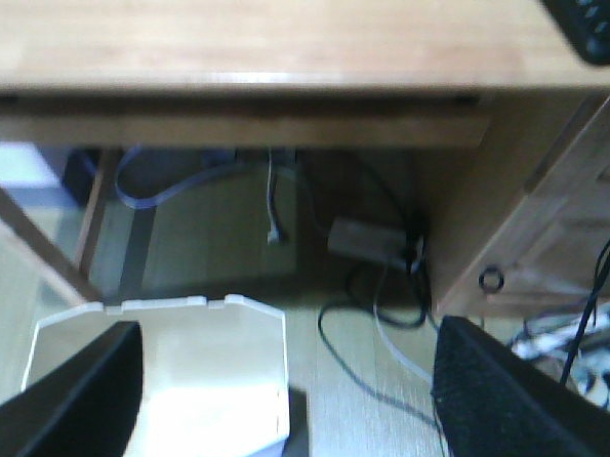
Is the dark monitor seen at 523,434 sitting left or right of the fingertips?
Right!
